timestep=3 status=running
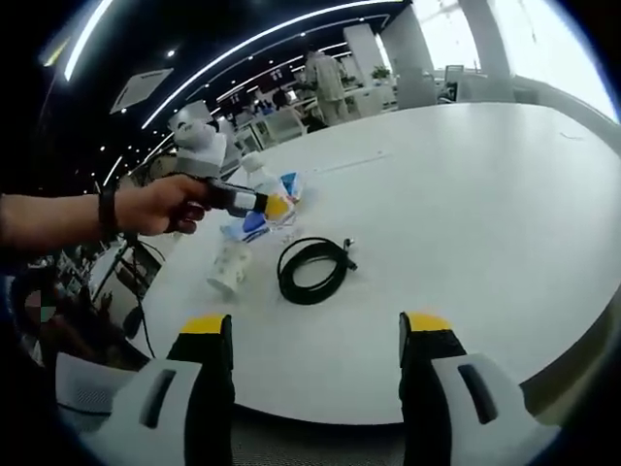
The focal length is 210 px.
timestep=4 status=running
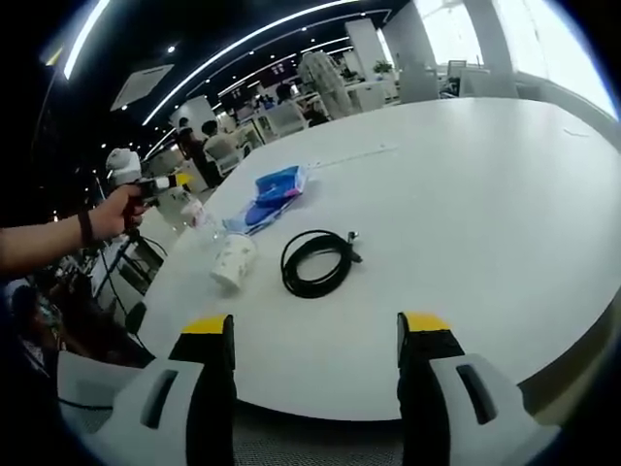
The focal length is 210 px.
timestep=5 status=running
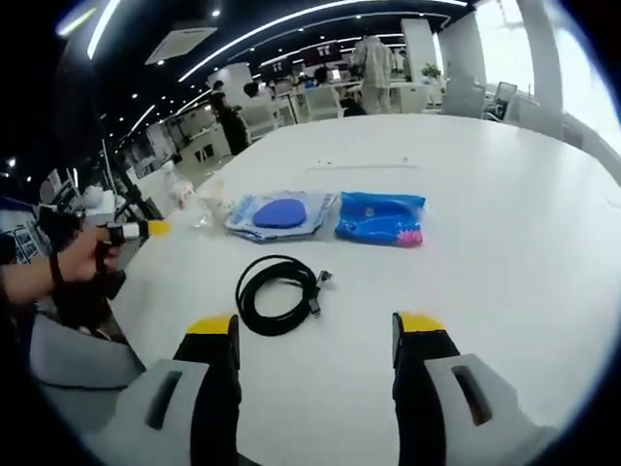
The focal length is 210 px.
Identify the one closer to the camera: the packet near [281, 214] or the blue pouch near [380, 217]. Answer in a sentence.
The blue pouch is in front.
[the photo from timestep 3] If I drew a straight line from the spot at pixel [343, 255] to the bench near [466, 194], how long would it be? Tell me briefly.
approx 26.0 centimeters
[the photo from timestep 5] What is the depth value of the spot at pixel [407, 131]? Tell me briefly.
Depth: 60.5 centimeters.
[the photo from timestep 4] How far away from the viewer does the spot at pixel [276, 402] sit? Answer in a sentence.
The camera is 16.6 centimeters from the spot at pixel [276, 402].
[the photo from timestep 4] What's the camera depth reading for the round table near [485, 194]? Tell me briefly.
26.4 centimeters, roughly.
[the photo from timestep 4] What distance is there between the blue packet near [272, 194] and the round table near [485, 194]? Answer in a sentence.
It comes to 45.1 centimeters.
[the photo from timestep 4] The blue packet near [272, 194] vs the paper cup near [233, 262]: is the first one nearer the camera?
nope
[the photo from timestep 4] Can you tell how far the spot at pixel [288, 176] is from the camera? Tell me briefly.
Roughly 46.1 centimeters.
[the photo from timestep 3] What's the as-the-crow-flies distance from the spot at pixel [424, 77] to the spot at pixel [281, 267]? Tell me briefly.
256.0 centimeters or so.
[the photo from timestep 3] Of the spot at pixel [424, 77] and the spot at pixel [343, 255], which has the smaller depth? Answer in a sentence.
I'd say the spot at pixel [343, 255].
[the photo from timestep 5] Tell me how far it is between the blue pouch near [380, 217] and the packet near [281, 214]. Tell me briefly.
Roughly 17.5 centimeters in a straight line.
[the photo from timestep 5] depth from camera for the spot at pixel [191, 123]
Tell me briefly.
Roughly 429.2 centimeters.
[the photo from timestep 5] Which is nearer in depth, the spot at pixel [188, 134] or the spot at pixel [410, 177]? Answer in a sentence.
I'd say the spot at pixel [410, 177].
